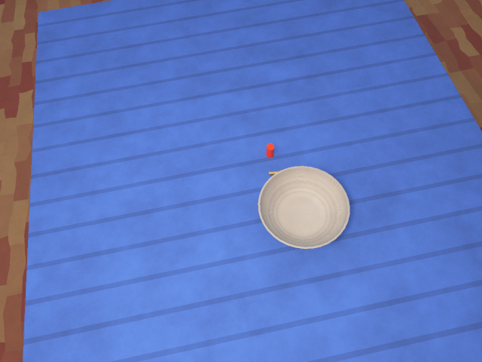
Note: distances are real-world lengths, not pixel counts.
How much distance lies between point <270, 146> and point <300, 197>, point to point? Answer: about 10.4cm
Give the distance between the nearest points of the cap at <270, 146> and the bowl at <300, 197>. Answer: about 5.0cm
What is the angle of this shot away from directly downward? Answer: about 29 deg
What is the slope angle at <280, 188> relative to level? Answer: about 42 deg
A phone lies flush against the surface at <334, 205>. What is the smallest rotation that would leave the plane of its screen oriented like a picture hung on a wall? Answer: about 47 deg
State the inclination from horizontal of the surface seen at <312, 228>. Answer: about 1 deg
